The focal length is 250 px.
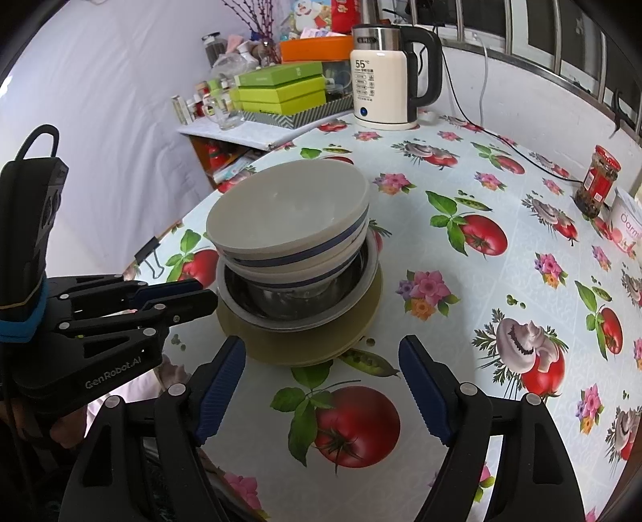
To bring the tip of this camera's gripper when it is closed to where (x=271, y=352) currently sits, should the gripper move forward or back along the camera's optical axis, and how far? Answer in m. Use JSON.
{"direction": "forward", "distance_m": 0.043}

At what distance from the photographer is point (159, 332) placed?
0.352ft

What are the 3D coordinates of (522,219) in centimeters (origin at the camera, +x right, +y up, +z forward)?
(28.3, 7.5, 25.4)

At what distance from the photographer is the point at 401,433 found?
0.152 m

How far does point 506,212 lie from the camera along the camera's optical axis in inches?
10.41

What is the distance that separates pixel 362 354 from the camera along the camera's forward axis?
195 mm

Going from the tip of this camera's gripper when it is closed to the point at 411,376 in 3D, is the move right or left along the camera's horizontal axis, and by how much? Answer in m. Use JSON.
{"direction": "right", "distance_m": 0.037}

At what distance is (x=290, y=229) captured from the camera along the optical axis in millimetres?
169

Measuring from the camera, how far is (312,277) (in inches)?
5.49

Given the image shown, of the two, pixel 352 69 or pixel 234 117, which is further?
pixel 234 117

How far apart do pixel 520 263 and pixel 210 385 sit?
0.309m

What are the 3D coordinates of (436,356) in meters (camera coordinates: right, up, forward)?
(0.097, -0.070, 0.182)

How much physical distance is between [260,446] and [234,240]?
160mm

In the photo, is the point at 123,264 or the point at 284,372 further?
the point at 123,264

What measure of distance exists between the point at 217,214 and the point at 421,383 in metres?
0.159

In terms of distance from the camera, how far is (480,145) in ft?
1.253

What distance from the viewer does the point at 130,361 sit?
3.11 inches

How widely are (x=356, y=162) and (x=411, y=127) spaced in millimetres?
205

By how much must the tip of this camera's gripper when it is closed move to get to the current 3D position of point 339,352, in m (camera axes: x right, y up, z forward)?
(0.013, -0.022, 0.046)

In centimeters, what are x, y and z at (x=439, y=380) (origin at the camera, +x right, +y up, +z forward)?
(4.3, -3.9, 7.6)

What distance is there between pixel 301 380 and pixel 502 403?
0.157m

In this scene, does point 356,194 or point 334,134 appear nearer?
point 356,194

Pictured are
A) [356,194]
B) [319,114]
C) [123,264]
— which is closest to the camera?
[356,194]

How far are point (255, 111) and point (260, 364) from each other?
0.642m

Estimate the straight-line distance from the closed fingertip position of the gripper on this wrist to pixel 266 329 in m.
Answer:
0.045

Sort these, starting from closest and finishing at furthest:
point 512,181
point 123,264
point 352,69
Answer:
point 512,181, point 352,69, point 123,264

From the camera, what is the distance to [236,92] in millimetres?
542
